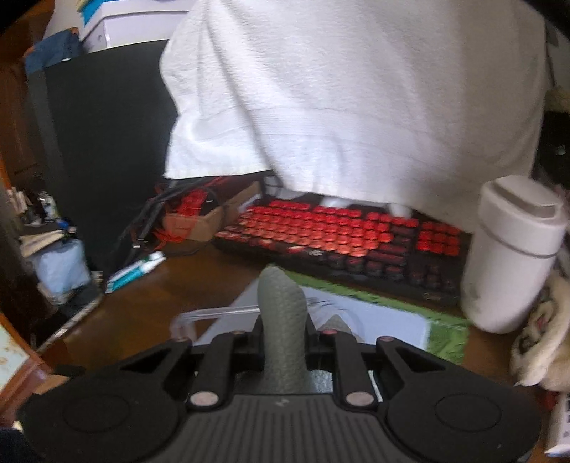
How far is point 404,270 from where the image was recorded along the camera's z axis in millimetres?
268

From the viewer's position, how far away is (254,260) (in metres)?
0.37

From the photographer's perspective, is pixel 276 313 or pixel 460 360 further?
pixel 460 360

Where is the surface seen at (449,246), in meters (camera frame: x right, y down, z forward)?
(0.199, -0.015, 0.274)

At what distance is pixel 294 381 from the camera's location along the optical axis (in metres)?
0.09

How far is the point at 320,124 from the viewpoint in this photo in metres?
0.33

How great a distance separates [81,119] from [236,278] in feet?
1.20

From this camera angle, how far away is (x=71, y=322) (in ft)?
1.01

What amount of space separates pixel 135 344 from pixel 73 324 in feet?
0.51

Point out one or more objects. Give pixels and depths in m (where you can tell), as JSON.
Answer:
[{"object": "white tumbler", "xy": [509, 256], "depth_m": 0.154}, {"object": "cloth", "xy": [281, 296], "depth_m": 0.113}, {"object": "clear handle", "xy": [214, 313]}]

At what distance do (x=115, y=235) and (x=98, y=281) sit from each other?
0.291 feet

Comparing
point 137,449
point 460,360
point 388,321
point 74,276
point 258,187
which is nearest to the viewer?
point 137,449

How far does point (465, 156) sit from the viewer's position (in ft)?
0.90

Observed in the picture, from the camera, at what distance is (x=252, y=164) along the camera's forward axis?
44.4 cm

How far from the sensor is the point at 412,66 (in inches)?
9.32

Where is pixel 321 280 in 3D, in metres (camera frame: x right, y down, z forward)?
(0.044, 0.025, 0.313)

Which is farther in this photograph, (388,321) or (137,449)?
(388,321)

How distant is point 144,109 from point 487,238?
0.54 meters
